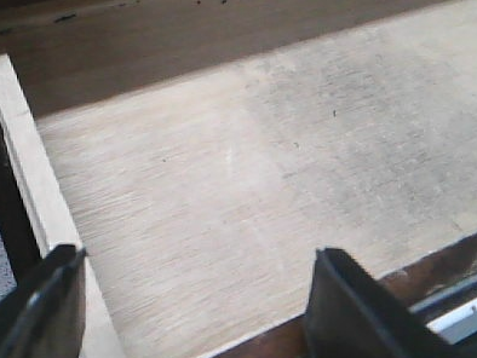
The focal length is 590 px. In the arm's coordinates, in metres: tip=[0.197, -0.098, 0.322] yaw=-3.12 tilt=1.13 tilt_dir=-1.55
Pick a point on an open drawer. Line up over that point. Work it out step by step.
Open drawer: at (298, 167)
Spot straight below the gripper: (195, 348)
Error right in the picture ~ 0.046 m
Error up in the picture ~ 0.112 m
Picture right, in the arm's axes = (cos(yaw), sin(yaw)) = (cos(-3.12), sin(-3.12)) = (-1.000, -0.022)
Picture up, in the arm's axes = (-sin(yaw), cos(yaw)) = (0.022, -1.000)
Move = error right * picture right + error up * picture up = 0.046 * (-1.000, -0.022) + 0.112 * (0.022, -1.000) = (-0.044, -0.113) m
Target = tip + move = (0.197, -0.098) + (-0.044, -0.113) = (0.153, -0.211) m
Length of the move = sqrt((-0.044)**2 + (-0.113)**2) = 0.121 m
Already lined up (within 0.02 m)? 0.121 >= 0.02, so no
